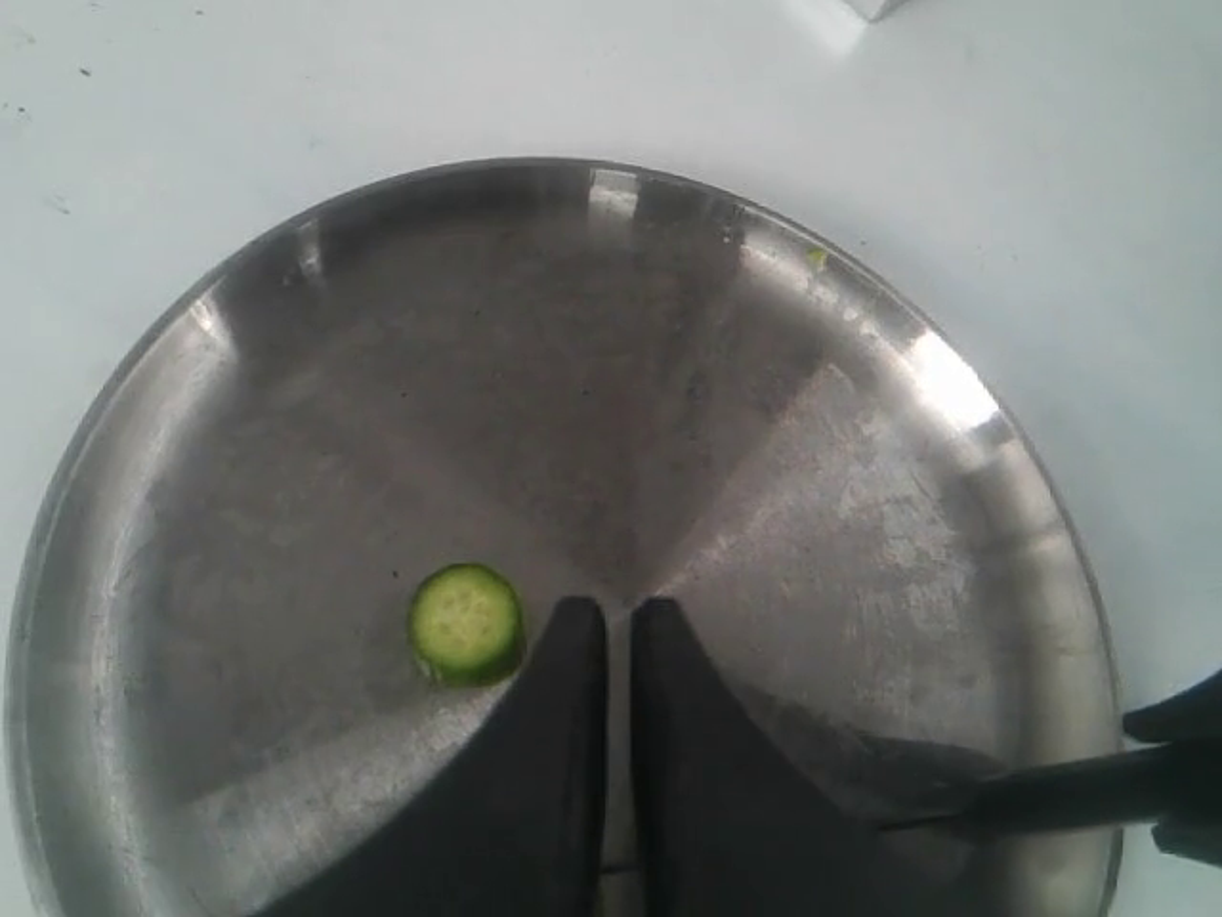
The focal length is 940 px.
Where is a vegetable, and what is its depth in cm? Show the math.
Position in the image: (468, 623)
Edge pixels: (466, 564), (466, 686)
Size in the image = 686 - 564 = 122 px
Real size ≈ 2.8 cm
Depth = focal length × real size / size in the image = 940 × 2.8 / 122 = 21.6 cm
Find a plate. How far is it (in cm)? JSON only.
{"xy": [289, 383], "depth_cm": 23.5}
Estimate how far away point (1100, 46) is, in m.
0.42
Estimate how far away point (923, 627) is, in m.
0.26
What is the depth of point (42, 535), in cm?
20.1
